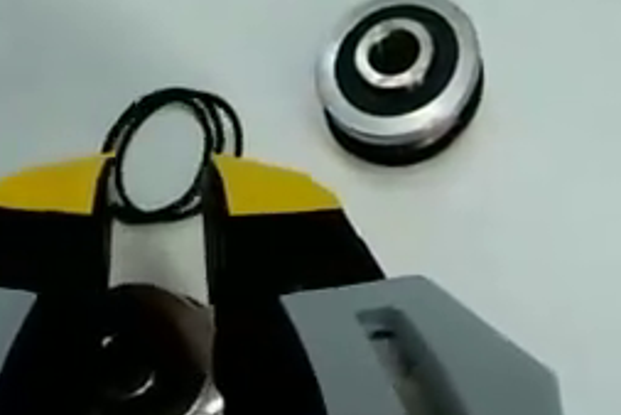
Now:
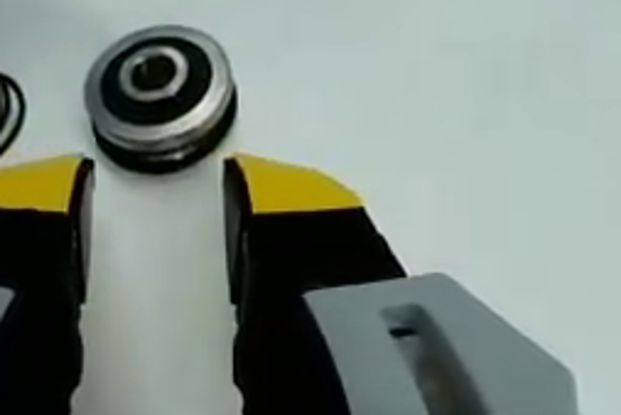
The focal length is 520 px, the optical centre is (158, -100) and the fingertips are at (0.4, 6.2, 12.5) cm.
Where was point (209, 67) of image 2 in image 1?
[455, 38]
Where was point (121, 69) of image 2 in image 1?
[356, 53]
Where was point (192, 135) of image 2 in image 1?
[450, 118]
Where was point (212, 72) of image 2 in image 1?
[458, 44]
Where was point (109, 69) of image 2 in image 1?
[341, 55]
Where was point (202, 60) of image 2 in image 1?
[445, 30]
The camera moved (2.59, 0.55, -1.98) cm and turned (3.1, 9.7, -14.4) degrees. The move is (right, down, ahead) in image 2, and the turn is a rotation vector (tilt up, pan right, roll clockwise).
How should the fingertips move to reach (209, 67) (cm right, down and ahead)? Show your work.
Match in image 1: (455, 38)
Lens distortion: too large to triangulate
Depth by eye ≈ 13.7 cm
Right of the camera ≈ 1.4 cm
Down from the camera ≈ 4.6 cm
From the fingertips = (right, down, depth) - fingertips = (1.4, 4.6, 13.7) - (0.4, 6.2, 12.5) = (1.0, -1.6, 1.2) cm
Would the fingertips close on that exact spot? maybe
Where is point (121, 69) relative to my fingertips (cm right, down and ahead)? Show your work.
Match in image 1: (356, 53)
Lens distortion: too large to triangulate
Depth by eye ≈ 14.3 cm
Right of the camera ≈ -1.1 cm
Down from the camera ≈ 4.8 cm
From the fingertips = (right, down, depth) - fingertips = (-1.1, 4.8, 14.3) - (0.4, 6.2, 12.5) = (-1.5, -1.4, 1.8) cm
Would the fingertips close on that exact spot? no
